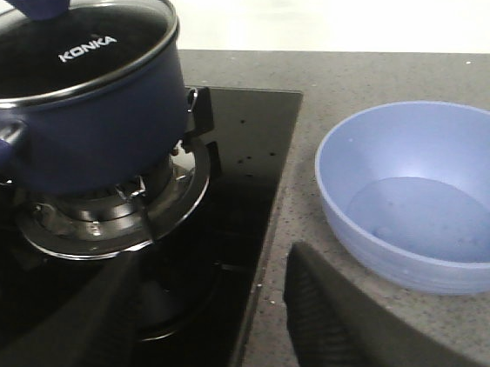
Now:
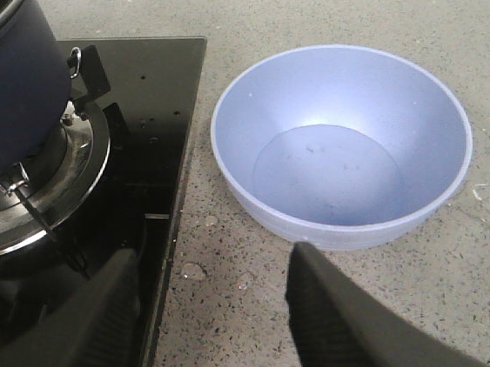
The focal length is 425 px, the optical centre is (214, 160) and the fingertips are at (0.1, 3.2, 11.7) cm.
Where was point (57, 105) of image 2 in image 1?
[177, 132]
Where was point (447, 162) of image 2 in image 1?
out of view
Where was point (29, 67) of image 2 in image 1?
[164, 96]
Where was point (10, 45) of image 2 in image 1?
[151, 77]
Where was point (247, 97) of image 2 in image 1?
[348, 142]
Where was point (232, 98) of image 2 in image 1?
[335, 140]
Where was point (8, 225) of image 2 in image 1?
[115, 233]
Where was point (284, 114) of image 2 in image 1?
[381, 163]
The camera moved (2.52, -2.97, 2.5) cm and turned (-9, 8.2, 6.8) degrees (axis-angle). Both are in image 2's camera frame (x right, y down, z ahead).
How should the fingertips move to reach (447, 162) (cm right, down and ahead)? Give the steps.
Same point in image 1: out of view, so can't triangulate
Estimated depth: about 24.2 cm
Right of the camera: about 13.1 cm
Down from the camera: about 0.1 cm
From the fingertips = (right, down, depth) - fingertips = (13.1, 0.1, 24.2) - (0.1, 3.2, 11.7) = (13.0, -3.1, 12.5) cm
Between the fingers? no
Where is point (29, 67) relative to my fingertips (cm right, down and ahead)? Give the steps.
Same point in image 1: (164, 96)
Lens distortion: small
With the camera's turn undone = (164, 96) rotated by (9, -8.2, -6.8) degrees = (86, 33)
Parallax in x = 86 - 29 = 57 px
Pixels from centre = 86 - 214 = -128 px
Depth = (focal length * move right - pixels from centre * move ahead) / parallax = (425 * 2.52 - (-128) * 2.5) / 57 = (1071 - (-320)) / 57 = 1391 / 57 = 24.4 cm
Right of the camera = (x - centre x) * depth / focal length = (29 - 214) * 24.4 / 425 = -10.6 cm
Down from the camera = (y - centre y) * depth / focal length = (67 - 160) * 24.4 / 425 = -5.3 cm
From the fingertips = (right, down, depth) - fingertips = (-10.6, -5.3, 24.4) - (0.1, 3.2, 11.7) = (-10.7, -8.5, 12.7) cm
Between the fingers? no
